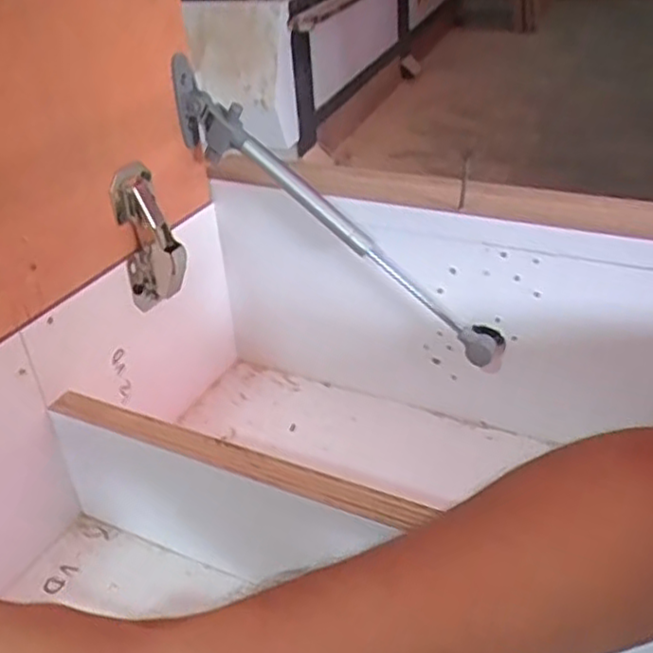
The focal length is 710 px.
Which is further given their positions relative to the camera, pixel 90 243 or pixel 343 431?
pixel 343 431

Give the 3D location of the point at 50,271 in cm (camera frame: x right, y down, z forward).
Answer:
(-17.4, -3.5, 44.2)

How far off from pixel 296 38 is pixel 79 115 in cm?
202.0

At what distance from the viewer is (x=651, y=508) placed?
27.1cm

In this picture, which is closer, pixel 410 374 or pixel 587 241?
pixel 587 241

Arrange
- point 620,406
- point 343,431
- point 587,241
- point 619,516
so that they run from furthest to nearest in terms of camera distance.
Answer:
point 343,431 > point 620,406 > point 587,241 > point 619,516

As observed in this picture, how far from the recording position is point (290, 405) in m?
0.609

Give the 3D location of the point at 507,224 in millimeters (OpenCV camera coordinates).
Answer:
(121, -69, 473)

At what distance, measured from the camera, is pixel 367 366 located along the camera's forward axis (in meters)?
0.595

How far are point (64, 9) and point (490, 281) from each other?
0.324 m

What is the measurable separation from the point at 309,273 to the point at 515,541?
337 mm

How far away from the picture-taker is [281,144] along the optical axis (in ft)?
7.871

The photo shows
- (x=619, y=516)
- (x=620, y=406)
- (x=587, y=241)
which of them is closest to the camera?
(x=619, y=516)

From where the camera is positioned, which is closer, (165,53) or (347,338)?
(165,53)

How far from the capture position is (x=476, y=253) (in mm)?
495

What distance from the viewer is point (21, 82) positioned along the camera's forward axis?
395 millimetres

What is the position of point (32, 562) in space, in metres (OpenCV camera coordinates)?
(-0.202, 0.162, 0.484)

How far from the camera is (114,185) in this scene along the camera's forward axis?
1.582 feet

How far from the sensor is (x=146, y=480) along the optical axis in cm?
44.9

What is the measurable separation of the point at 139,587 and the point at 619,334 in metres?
0.362

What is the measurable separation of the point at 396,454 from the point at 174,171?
0.276 meters

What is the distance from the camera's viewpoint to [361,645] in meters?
0.232

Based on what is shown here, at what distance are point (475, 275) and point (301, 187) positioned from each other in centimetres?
14.1
